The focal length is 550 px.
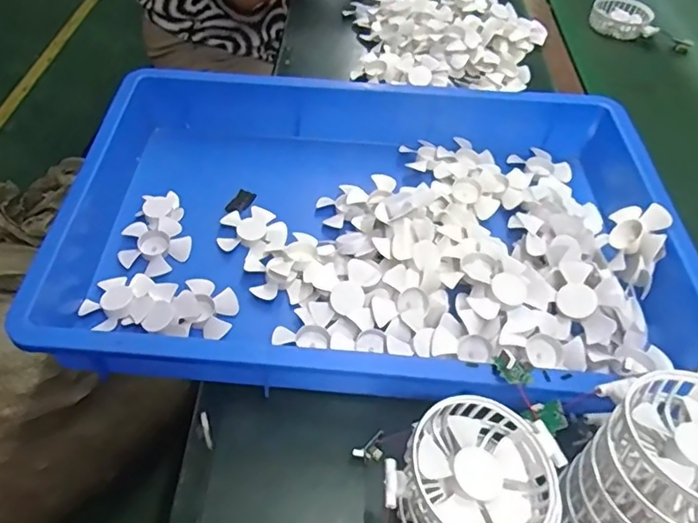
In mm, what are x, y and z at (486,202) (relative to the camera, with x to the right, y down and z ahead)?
(143, -63, 604)

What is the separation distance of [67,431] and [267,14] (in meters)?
0.78

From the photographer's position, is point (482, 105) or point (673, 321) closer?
point (673, 321)

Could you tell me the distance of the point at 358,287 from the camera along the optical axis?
50.7 centimetres

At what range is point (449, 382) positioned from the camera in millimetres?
424

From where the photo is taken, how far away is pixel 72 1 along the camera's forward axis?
6.259 feet

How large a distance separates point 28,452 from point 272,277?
23.09 inches

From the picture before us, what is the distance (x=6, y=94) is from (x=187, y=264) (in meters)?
1.56

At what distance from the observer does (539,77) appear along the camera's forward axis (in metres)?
0.79

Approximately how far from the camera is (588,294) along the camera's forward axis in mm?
493

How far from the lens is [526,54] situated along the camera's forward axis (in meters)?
0.81

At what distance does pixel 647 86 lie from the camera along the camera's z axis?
816 millimetres

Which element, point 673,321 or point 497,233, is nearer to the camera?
point 673,321

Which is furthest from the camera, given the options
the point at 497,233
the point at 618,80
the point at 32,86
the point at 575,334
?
the point at 32,86

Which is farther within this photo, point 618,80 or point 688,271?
point 618,80

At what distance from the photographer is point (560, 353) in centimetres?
48.2

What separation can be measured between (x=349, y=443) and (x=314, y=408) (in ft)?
0.13

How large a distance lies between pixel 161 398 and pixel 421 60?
0.67 meters

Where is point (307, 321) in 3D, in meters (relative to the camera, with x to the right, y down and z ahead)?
(-0.039, 0.054, 0.503)

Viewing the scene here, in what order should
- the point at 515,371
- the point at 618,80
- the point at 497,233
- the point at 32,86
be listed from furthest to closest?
the point at 32,86, the point at 618,80, the point at 497,233, the point at 515,371

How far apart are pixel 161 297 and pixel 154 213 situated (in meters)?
0.11

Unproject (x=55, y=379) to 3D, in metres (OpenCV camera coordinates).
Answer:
(-0.457, 0.185, 0.821)

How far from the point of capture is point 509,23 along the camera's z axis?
32.64 inches
